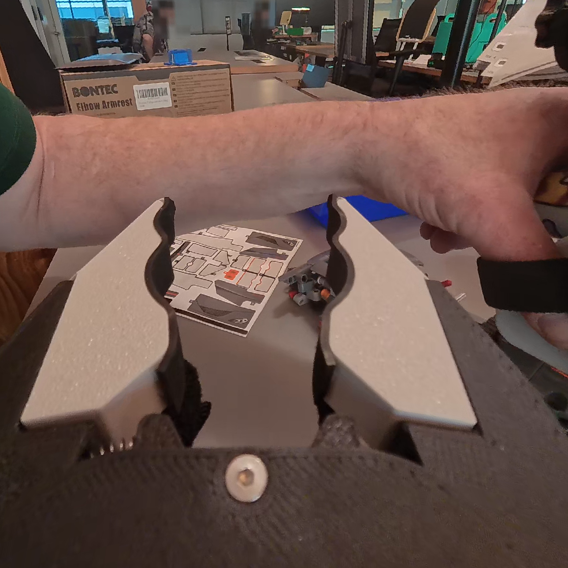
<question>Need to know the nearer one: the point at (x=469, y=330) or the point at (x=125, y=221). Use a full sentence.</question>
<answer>Of the point at (x=469, y=330) and the point at (x=125, y=221), the lower depth value goes to the point at (x=469, y=330).</answer>
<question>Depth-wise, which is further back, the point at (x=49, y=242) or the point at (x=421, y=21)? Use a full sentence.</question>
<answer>Of the two, the point at (x=49, y=242) and the point at (x=421, y=21), the farther is the point at (x=421, y=21).</answer>
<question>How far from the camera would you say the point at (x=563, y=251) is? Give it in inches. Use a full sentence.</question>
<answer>The camera sees the point at (x=563, y=251) at a depth of 6.3 inches.</answer>
